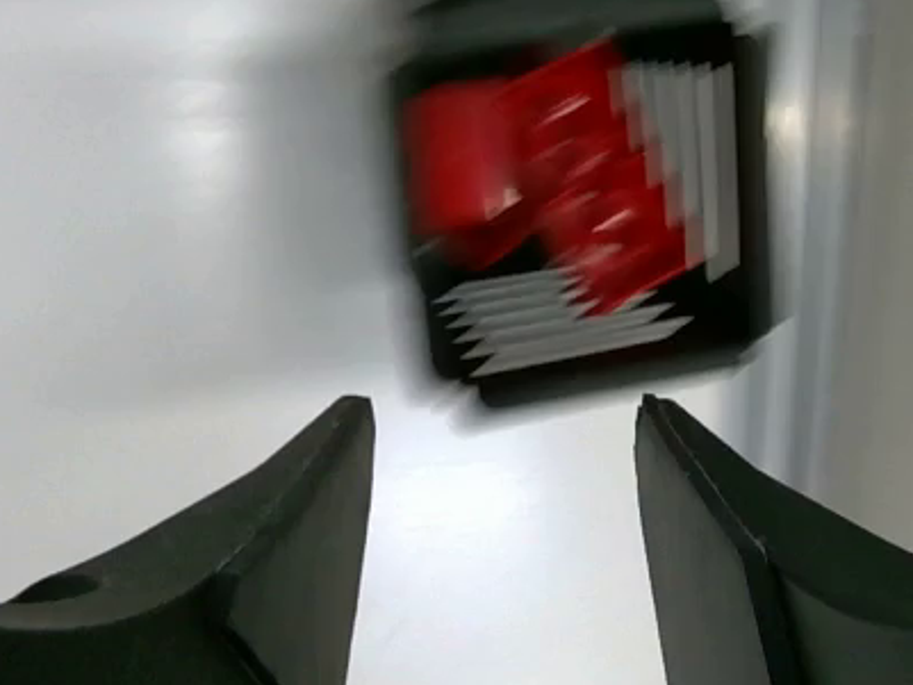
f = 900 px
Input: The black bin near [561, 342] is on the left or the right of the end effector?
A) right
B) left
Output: A)
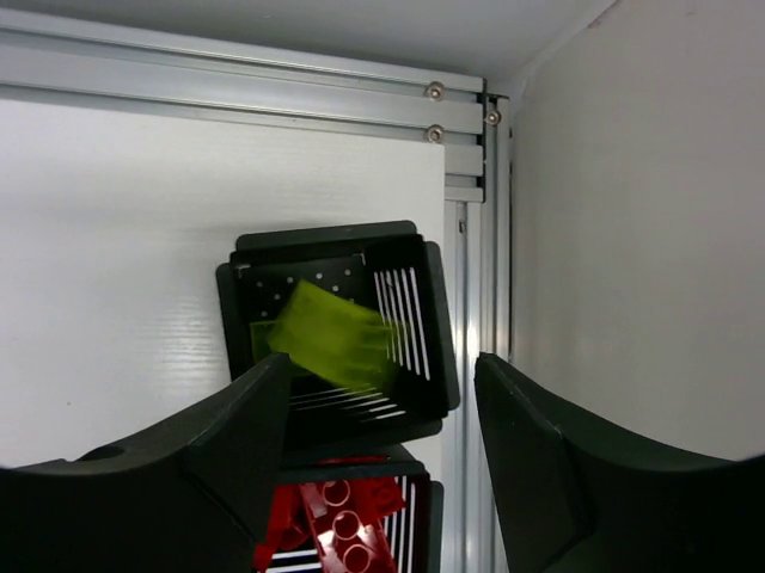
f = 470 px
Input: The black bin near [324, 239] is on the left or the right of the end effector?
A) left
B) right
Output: A)
